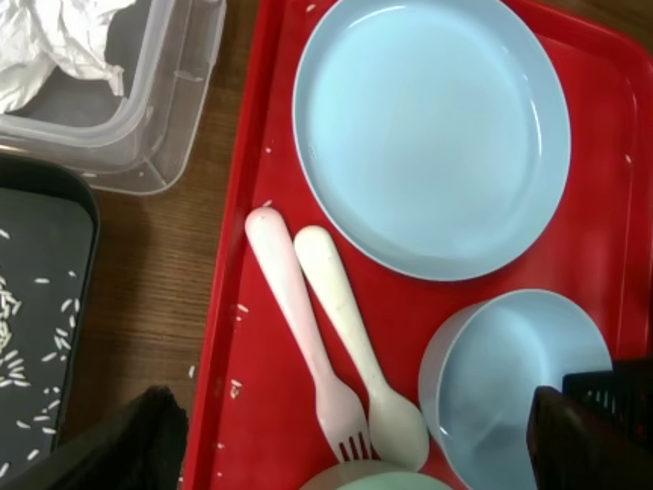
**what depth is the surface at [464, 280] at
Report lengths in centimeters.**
30.7 cm

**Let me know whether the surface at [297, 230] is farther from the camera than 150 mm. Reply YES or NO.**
YES

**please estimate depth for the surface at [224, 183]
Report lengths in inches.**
10.8 in

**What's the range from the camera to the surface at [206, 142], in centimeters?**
27.3 cm

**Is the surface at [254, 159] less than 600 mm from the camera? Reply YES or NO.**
YES

